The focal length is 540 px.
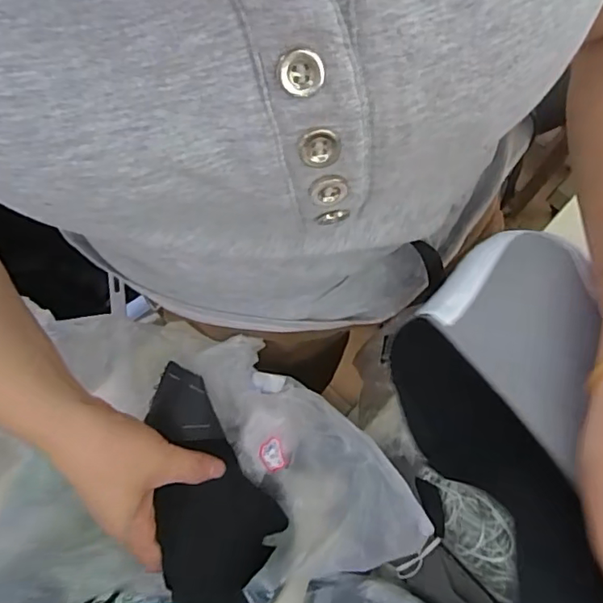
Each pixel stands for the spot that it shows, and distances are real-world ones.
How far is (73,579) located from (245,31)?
0.359m

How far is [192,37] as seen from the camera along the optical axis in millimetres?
138

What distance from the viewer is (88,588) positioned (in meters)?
0.360

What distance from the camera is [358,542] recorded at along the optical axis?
38.5cm

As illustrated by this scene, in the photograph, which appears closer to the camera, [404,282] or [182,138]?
[182,138]

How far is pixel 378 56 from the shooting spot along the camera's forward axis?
0.141m

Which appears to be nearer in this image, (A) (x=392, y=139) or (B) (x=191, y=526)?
(A) (x=392, y=139)

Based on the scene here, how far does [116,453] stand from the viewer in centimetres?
33.8

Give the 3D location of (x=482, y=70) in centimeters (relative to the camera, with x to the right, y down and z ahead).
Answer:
(5.1, -6.5, 14.9)

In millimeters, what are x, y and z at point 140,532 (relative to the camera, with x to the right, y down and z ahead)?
(-101, 145, 347)

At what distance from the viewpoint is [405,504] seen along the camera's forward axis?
14.28 inches

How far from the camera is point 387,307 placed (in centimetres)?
38.5

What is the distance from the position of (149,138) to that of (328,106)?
0.050m

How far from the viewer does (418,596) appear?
40.0 centimetres

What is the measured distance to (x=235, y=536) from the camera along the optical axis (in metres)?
0.416

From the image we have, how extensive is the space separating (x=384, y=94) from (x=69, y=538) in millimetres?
379

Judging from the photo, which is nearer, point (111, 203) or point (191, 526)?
point (111, 203)

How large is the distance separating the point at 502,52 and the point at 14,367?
0.301 metres

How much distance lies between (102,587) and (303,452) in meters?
0.159

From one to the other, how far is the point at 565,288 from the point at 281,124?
18.8 cm

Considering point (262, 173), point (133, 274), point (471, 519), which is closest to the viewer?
point (262, 173)

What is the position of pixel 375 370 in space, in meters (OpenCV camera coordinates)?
(0.070, 0.064, 0.502)

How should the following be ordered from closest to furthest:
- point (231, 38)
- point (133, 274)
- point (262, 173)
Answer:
point (231, 38), point (262, 173), point (133, 274)
